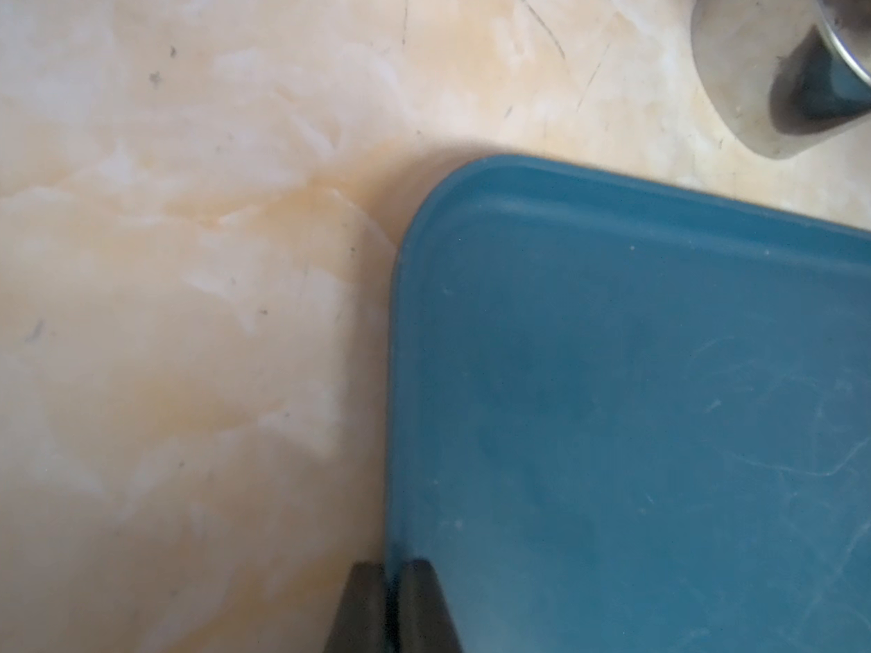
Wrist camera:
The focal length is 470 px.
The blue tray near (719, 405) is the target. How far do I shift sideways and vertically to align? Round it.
0.10 m to the right, 0.01 m up
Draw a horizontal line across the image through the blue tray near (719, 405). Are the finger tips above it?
no
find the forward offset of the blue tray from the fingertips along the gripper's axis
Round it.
0.05 m
